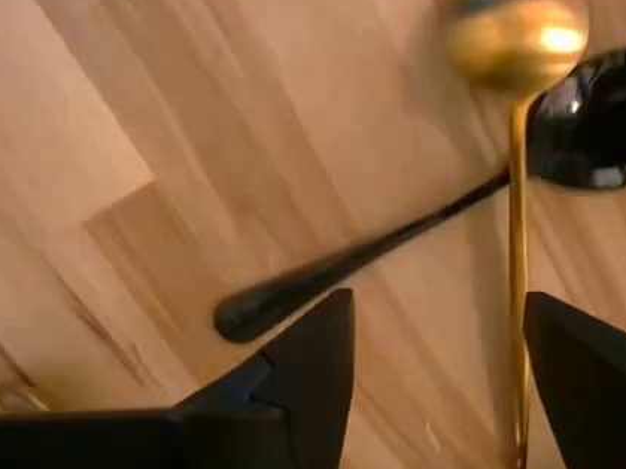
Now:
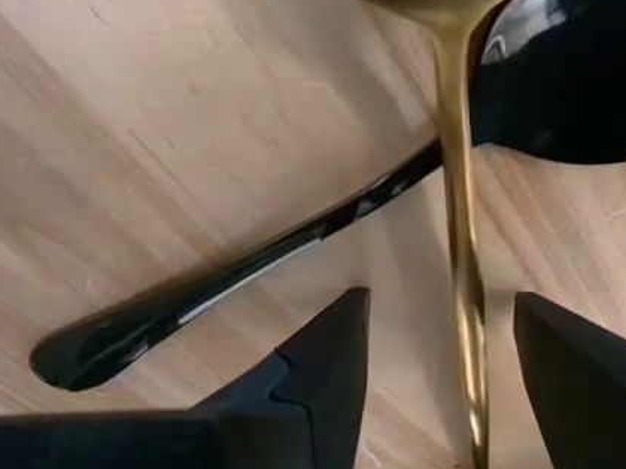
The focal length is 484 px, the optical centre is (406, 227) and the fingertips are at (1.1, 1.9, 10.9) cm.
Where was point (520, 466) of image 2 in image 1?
[552, 460]
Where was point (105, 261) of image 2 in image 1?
[287, 242]
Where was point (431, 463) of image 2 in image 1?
[481, 453]
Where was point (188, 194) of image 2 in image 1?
[349, 198]
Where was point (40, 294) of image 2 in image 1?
[239, 264]
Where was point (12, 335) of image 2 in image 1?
[209, 294]
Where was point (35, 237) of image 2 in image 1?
[252, 222]
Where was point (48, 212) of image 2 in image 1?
[266, 205]
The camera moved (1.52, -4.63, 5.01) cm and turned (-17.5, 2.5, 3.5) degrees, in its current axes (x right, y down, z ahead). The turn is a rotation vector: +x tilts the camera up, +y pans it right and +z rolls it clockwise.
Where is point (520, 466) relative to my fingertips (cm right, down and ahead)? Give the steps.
Match in image 1: (552, 460)
Lens distortion: small
Corrected for the turn = (552, 460) rotated by (17.5, -2.5, -3.5) degrees = (526, 288)
Parallax in y = 288 − 466 = -178 px
Pixels from centre = 288 − 227 = 61 px
Depth = (focal length × move down − pixels from centre × move ahead) / parallax = (484 × (-4.63) − 61 × 5.01) / (-178) = (-2240.92 − 305.61) / (-178) = -2546.53 / (-178) = 14.3 cm
Right of the camera = (x − centre x) × depth / focal length = (520 − 406) × 14.3 / 484 = 3.4 cm
Down from the camera = (y − centre y) × depth / focal length = (466 − 227) × 14.3 / 484 = 7.1 cm
From the fingertips = (right, down, depth) − fingertips = (3.4, 7.1, 14.3) − (1.1, 1.9, 10.9) = (2.3, 5.2, 3.4) cm
Is that point where the fingertips would close? no
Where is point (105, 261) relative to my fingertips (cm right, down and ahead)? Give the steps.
Match in image 1: (287, 242)
Lens distortion: small
Corrected for the turn = (287, 242) rotated by (17.5, -2.5, -3.5) degrees = (256, 99)
Parallax in y = 99 − 261 = -162 px
Pixels from centre = 99 − 227 = -128 px
Depth = (focal length × move down − pixels from centre × move ahead) / parallax = (484 × (-4.63) − (-128) × 5.01) / (-162) = (-2240.92 − (-641.28)) / (-162) = -1599.64 / (-162) = 9.9 cm
Right of the camera = (x − centre x) × depth / focal length = (105 − 406) × 9.9 / 484 = -6.2 cm
Down from the camera = (y − centre y) × depth / focal length = (261 − 227) × 9.9 / 484 = 0.7 cm
From the fingertips = (right, down, depth) − fingertips = (-6.2, 0.7, 9.9) − (1.1, 1.9, 10.9) = (-7.3, -1.2, -1.0) cm
Is that point where the fingertips would close? no
